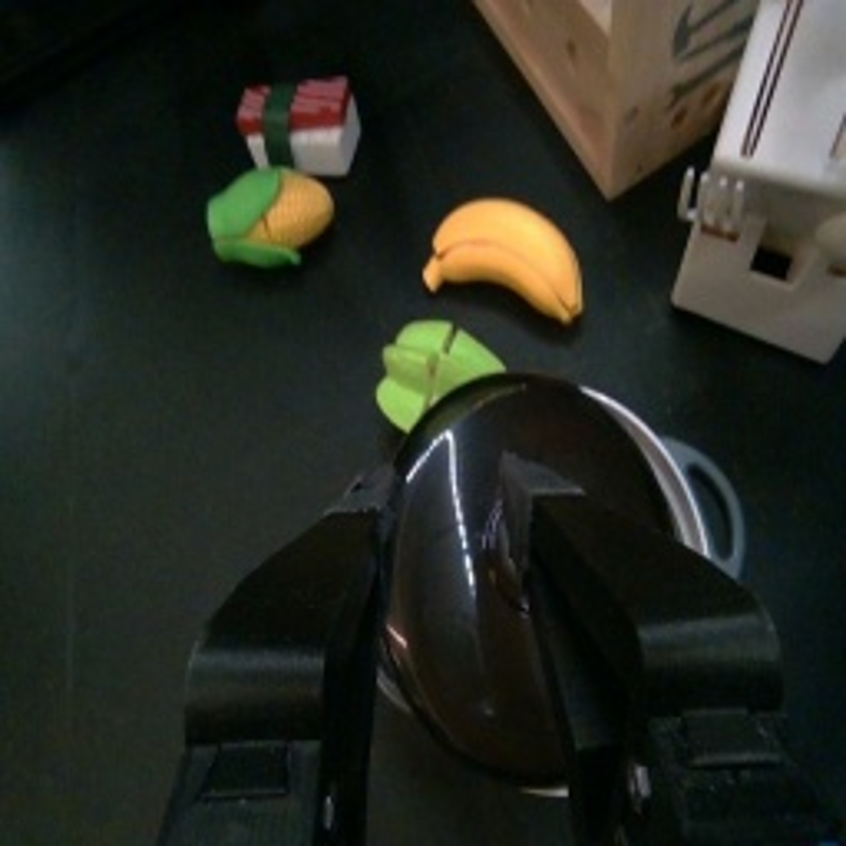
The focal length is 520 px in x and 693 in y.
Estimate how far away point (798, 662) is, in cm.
20.2
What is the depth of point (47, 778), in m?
0.249
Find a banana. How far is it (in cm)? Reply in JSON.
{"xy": [503, 242], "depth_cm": 27.5}
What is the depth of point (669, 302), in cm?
26.8
